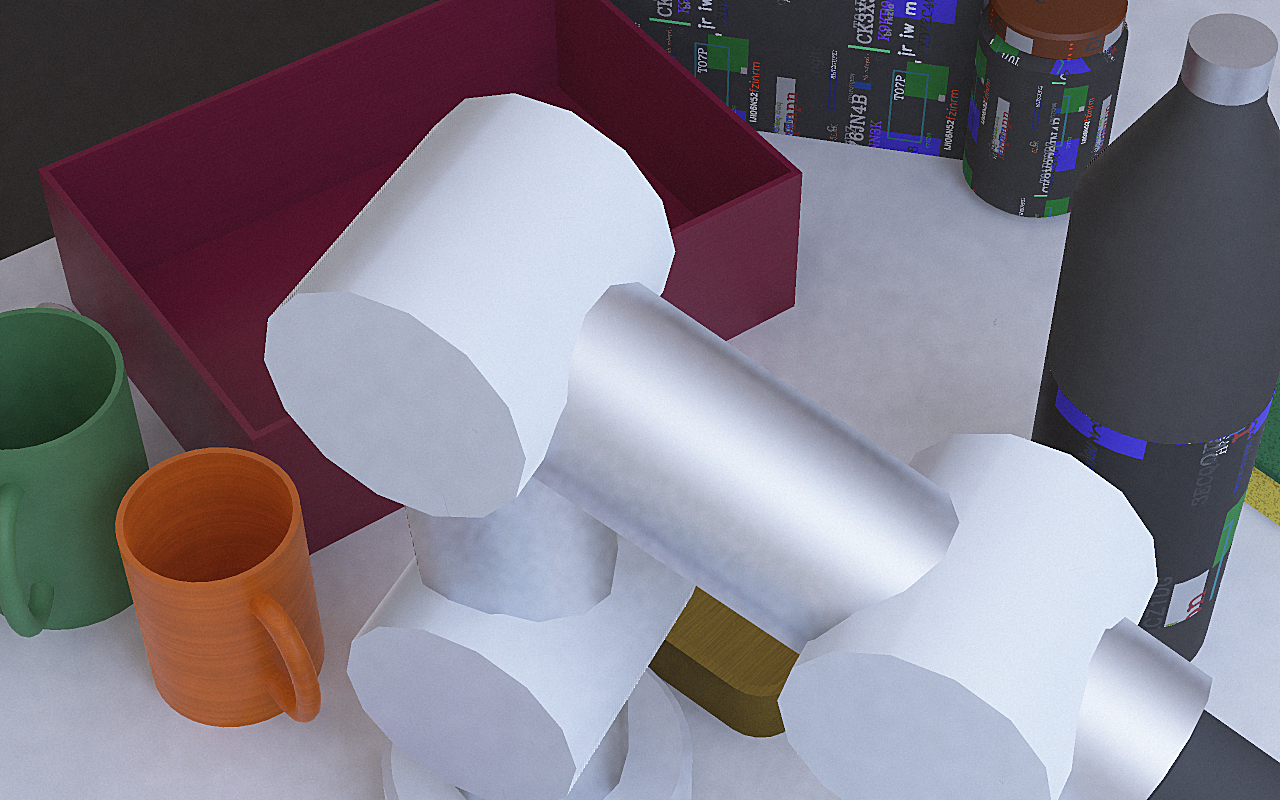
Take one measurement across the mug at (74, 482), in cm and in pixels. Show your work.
True size ≈ 13.8 cm
Endpoints: (74, 313), (74, 628)
Size in the image = 628 - 313 = 315 px
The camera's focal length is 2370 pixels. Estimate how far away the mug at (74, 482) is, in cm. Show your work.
Distance = focal length × true size / size in the image = 2370 × 13.8 / 315 = 103.8 cm
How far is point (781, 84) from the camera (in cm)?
121.8
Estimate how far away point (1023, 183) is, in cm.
117.6
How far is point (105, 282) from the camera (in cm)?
108.2
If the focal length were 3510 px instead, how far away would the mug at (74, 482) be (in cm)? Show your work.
Distance = focal length × true size / size in the image = 3510 × 13.8 / 315 = 153.8 cm
